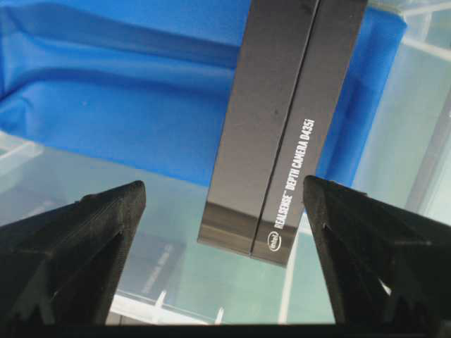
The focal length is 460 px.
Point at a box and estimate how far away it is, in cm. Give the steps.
Position in the image: (282, 120)
Edge pixels: (228, 105), (325, 133)
Span in pixels = sqrt((325 - 228)^2 + (133 - 105)^2) = 101 px
Actual span ≈ 5.0 cm
Distance from the camera = focal length * actual span / span in pixels = 460 * 5.0 / 101 = 22.8 cm
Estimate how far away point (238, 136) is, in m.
0.233
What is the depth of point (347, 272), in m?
0.125
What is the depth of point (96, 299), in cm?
12.2
